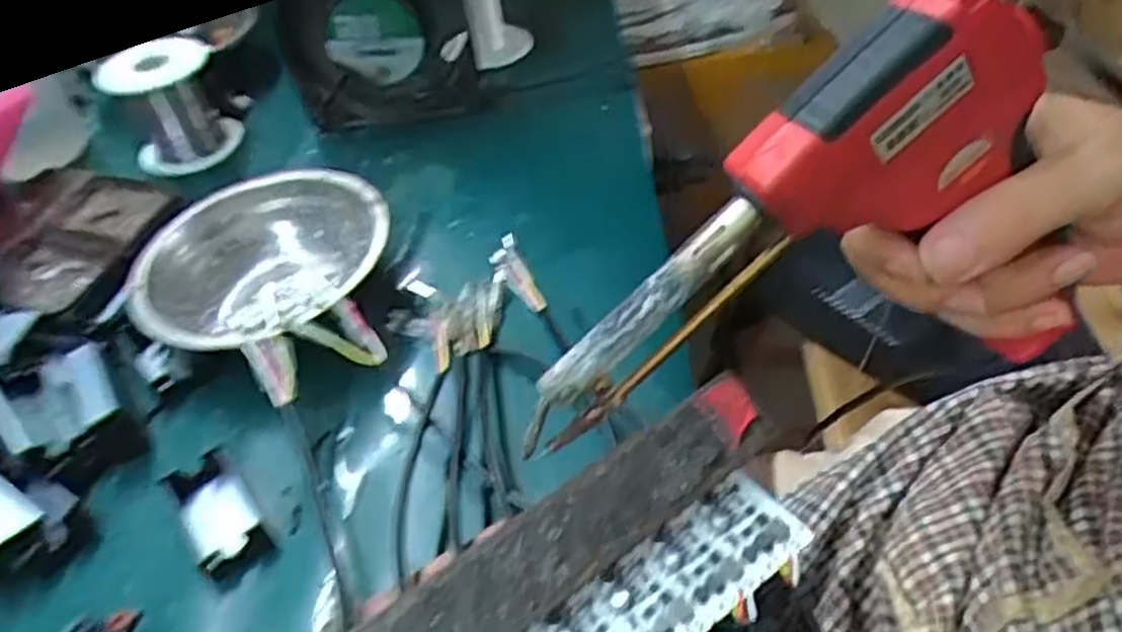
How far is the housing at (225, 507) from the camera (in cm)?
32.7
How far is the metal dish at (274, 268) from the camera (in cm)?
40.5
